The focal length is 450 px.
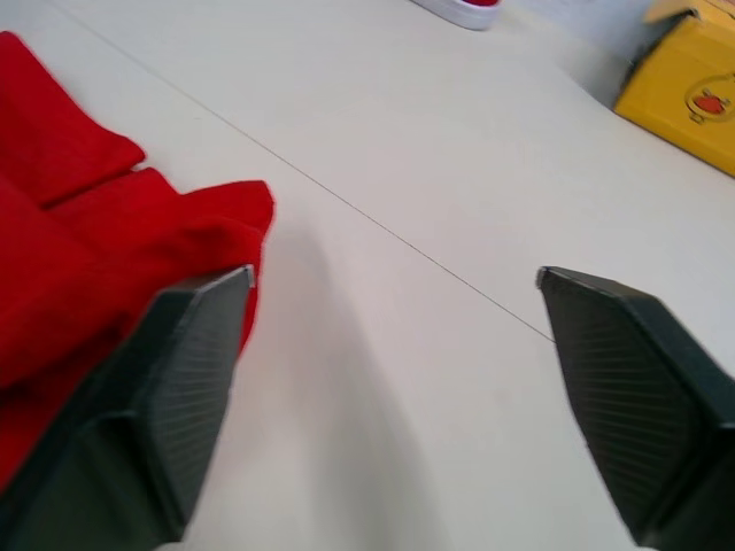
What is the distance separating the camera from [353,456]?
0.13m

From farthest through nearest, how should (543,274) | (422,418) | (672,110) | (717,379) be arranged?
(672,110) > (422,418) > (543,274) > (717,379)

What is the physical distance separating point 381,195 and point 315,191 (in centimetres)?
3.2

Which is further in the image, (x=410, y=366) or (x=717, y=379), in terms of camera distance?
(x=410, y=366)

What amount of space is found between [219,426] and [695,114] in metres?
0.40

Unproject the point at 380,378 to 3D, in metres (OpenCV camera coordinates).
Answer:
(0.004, 0.035, 0.148)

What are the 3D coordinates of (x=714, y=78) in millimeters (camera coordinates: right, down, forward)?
(246, -137, 316)

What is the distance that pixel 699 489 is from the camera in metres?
0.06

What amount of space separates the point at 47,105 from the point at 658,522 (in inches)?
8.64

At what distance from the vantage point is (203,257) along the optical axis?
0.10 m

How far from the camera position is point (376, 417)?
0.454ft

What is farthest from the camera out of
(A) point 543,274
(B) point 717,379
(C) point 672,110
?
(C) point 672,110

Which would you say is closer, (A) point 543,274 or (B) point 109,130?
(A) point 543,274

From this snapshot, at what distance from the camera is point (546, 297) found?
10.1 cm

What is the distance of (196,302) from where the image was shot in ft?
0.23

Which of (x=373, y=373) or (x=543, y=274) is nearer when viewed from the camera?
(x=543, y=274)

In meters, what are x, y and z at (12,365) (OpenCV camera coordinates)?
(-0.075, 0.020, 0.094)

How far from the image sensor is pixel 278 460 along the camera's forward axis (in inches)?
4.81

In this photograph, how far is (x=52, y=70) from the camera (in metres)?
0.20

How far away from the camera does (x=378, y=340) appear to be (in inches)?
6.22

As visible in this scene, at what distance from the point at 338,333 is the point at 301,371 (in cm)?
2.0

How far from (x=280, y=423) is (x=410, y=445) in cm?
3.9

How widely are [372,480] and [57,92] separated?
0.18m
